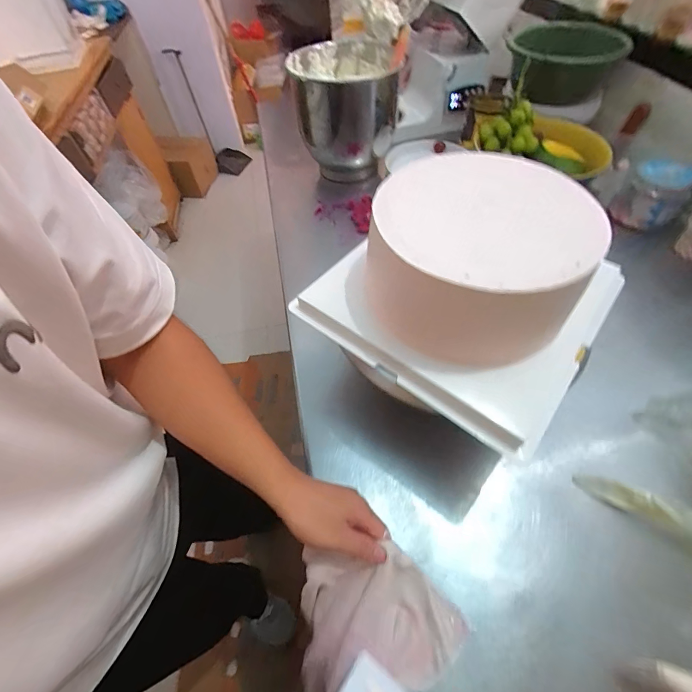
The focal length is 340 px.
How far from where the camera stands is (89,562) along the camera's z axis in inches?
9.51

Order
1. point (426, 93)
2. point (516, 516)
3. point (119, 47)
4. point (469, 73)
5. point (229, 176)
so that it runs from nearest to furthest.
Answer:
point (516, 516) → point (469, 73) → point (426, 93) → point (119, 47) → point (229, 176)

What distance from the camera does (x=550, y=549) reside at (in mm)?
370

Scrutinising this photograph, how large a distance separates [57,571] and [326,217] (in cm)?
66.0

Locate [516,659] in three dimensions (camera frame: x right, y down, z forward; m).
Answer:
(0.164, 0.301, 0.327)

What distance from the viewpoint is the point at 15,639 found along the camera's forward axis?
0.200m

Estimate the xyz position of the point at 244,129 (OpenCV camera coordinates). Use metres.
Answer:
(-0.641, -1.372, 2.157)

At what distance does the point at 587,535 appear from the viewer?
37.6 centimetres

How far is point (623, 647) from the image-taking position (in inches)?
12.66

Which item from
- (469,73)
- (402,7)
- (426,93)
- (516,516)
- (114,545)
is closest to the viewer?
(114,545)

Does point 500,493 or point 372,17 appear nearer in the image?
point 500,493

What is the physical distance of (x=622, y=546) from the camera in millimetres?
366

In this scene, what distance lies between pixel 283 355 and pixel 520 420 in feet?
4.124

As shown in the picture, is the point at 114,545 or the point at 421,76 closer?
the point at 114,545

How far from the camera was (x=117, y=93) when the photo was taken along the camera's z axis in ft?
4.526

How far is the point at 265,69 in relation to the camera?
202.9cm

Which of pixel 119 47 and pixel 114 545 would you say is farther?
pixel 119 47

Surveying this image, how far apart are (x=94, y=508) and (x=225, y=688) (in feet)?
3.392

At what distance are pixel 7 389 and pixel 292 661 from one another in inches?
42.77

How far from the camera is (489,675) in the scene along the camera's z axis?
12.68 inches

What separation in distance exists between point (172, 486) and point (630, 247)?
856 mm

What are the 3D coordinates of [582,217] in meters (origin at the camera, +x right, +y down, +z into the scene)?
(0.253, -0.137, 0.363)

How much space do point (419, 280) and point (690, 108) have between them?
0.729m
